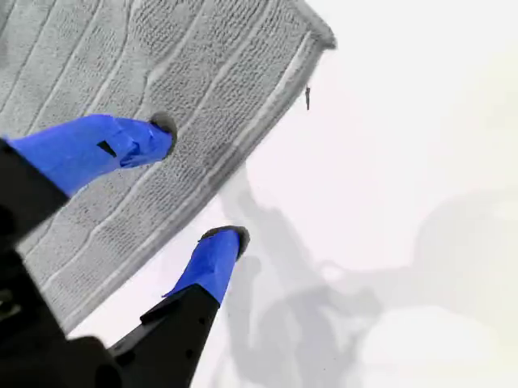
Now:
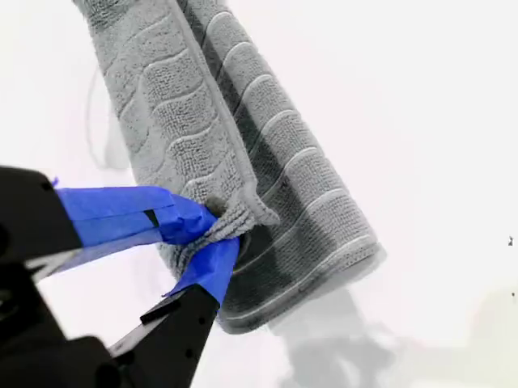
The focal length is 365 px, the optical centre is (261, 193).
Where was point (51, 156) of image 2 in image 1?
out of view
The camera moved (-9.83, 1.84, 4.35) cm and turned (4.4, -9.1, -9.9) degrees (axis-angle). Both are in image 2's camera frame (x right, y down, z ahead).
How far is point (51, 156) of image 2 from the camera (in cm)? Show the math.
In image 1: out of view, so can't triangulate
Estimated depth ~ 36.4 cm
